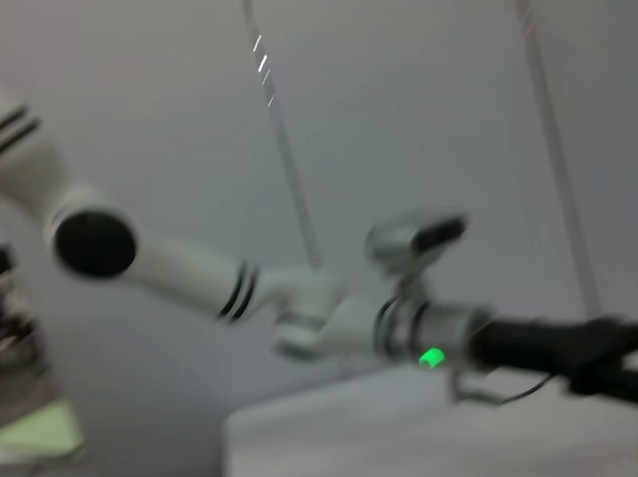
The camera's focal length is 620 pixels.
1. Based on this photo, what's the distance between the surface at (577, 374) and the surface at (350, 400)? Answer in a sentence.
That's roughly 17.5 inches.
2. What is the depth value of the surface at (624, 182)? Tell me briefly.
Roughly 32.2 inches.
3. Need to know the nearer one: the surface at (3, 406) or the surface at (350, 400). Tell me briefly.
Looks like the surface at (350, 400).
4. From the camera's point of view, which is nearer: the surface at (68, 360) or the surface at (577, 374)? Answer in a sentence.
Pretty sure it's the surface at (577, 374).
